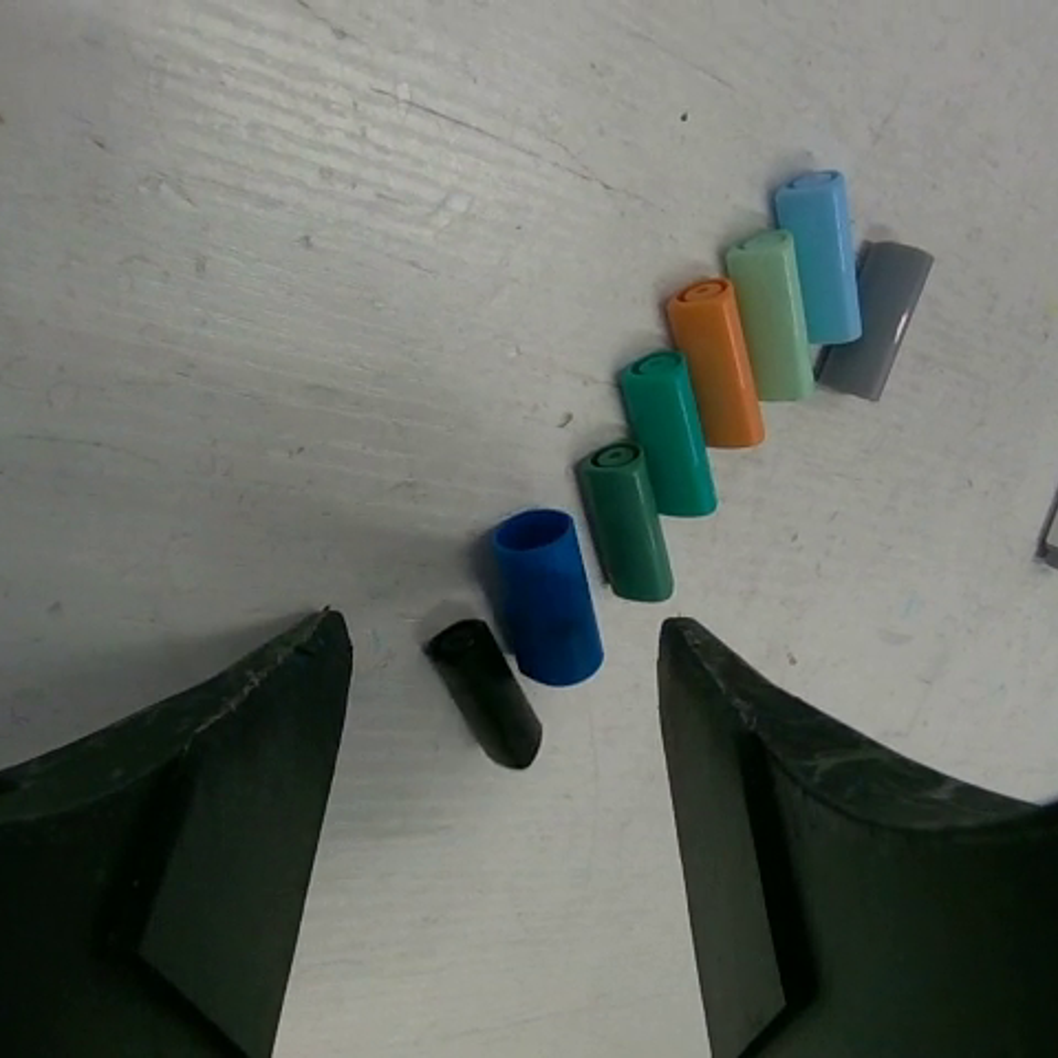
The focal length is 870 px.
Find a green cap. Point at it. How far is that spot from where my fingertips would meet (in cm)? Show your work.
Where the fingertips would meet: pixel (499, 634), depth ≈ 14.9 cm
Green cap: pixel (618, 494), depth ≈ 15.8 cm
Ahead = object depth - fingertip depth = 15.8 - 14.9 = 0.9 cm
Right of the fingertips ≈ 2.1 cm
Down from the fingertips ≈ -2.4 cm
Straight-line distance = √(ahead² + right² + down²) = √(0.9² + 2.1² + (-2.4)²) = 3.3 cm
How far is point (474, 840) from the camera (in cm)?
18.6
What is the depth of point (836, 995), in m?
0.067
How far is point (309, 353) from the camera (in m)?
0.131
